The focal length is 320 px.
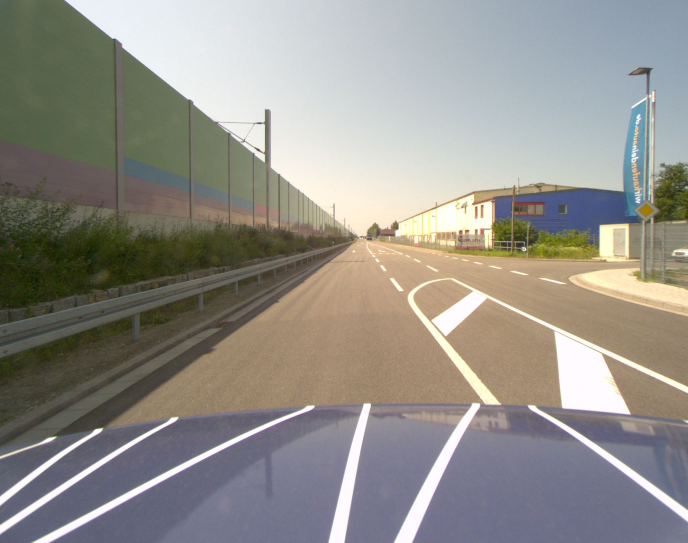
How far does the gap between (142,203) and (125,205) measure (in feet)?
2.36

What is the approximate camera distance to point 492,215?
37399 millimetres

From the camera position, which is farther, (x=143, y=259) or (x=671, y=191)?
(x=671, y=191)

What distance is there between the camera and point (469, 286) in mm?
11165

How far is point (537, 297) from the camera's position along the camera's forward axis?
9.25 metres

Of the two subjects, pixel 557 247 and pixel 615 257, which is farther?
pixel 557 247

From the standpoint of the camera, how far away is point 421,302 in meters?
8.36

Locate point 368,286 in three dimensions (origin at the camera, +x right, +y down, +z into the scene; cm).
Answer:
(91, 52, 1123)

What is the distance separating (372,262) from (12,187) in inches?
679

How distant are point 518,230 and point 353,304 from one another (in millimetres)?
32564

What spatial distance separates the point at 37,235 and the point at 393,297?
7.58 meters

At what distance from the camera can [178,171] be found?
11799 millimetres

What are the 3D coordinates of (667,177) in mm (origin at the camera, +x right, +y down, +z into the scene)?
(35600, -10198, 31927)

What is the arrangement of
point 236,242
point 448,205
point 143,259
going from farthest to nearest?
1. point 448,205
2. point 236,242
3. point 143,259

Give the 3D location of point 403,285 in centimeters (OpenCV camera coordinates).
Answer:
(219, 47, 1156)

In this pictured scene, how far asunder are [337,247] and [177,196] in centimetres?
3537

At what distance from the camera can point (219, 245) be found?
12157 mm

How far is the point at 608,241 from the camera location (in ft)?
85.1

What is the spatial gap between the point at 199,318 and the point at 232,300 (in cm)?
229

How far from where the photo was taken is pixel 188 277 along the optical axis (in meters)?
9.83

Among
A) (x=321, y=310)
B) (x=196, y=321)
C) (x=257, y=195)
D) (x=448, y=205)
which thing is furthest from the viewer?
(x=448, y=205)

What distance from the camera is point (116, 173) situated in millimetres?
8973

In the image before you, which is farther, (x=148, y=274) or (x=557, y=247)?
(x=557, y=247)
